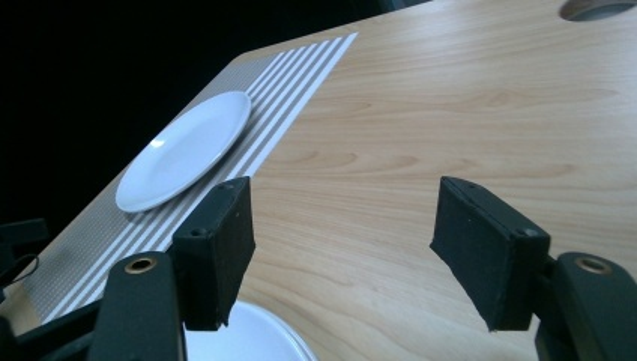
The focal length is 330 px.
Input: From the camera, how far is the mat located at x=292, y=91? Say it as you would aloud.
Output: Thirty-nine centimetres.
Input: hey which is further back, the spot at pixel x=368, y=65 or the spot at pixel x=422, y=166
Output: The spot at pixel x=368, y=65.
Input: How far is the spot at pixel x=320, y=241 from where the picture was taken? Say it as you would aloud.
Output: Twenty-one centimetres.
